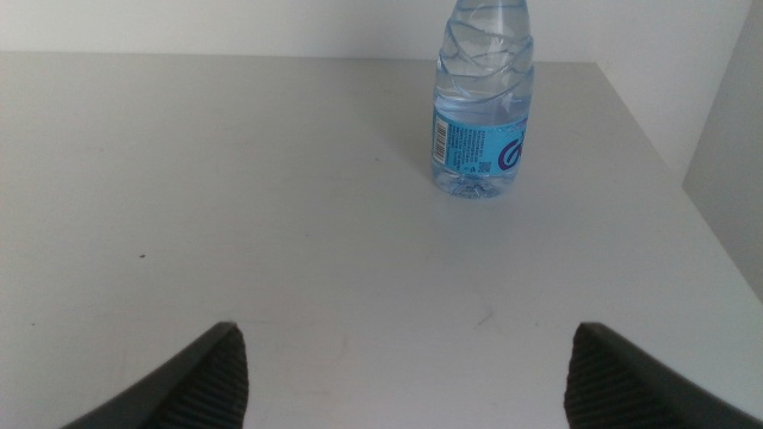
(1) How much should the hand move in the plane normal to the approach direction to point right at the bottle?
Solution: right 5.6 centimetres and up 2.9 centimetres
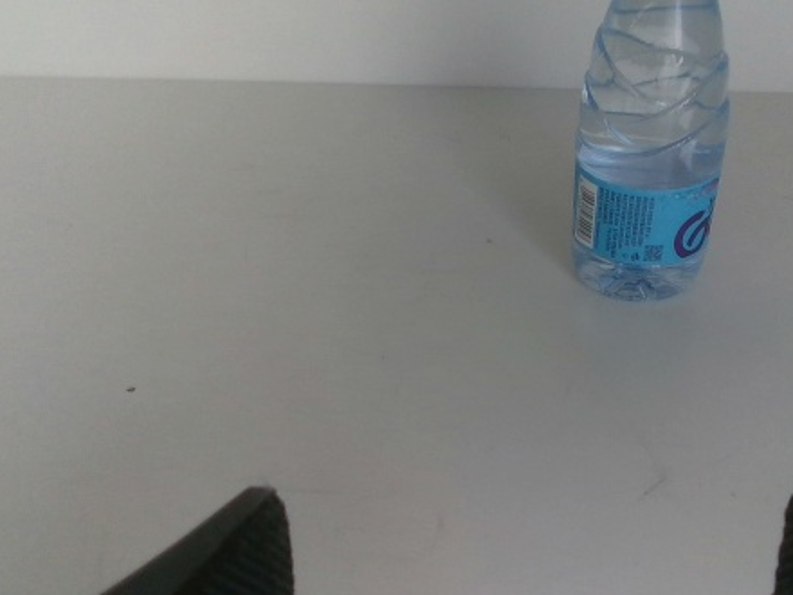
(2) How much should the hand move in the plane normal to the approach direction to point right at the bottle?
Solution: right 5.7 centimetres and up 3.8 centimetres
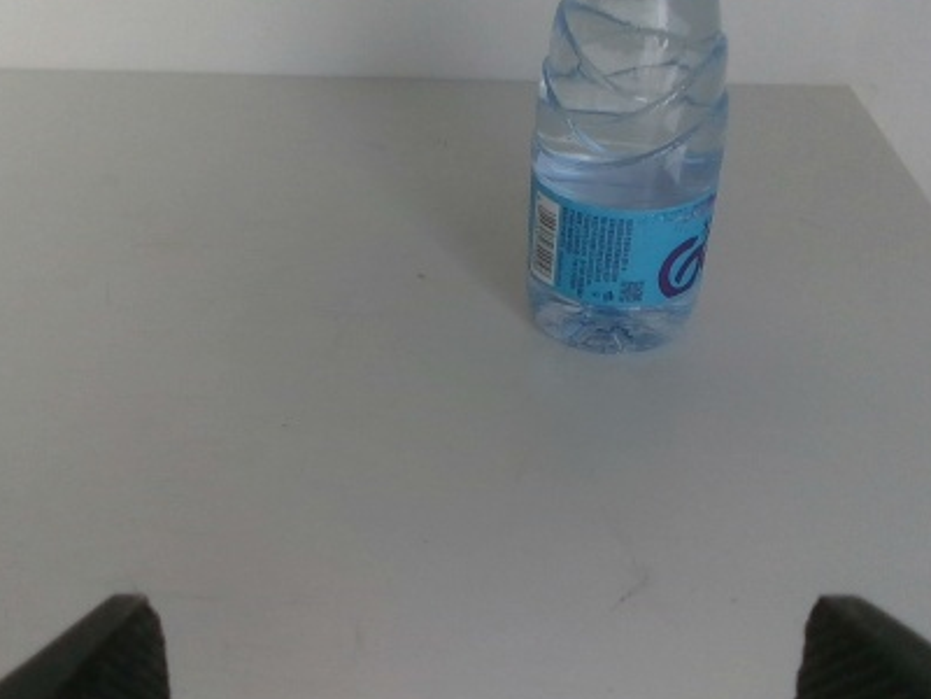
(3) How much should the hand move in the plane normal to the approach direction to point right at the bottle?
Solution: right 5.6 centimetres and up 3.3 centimetres
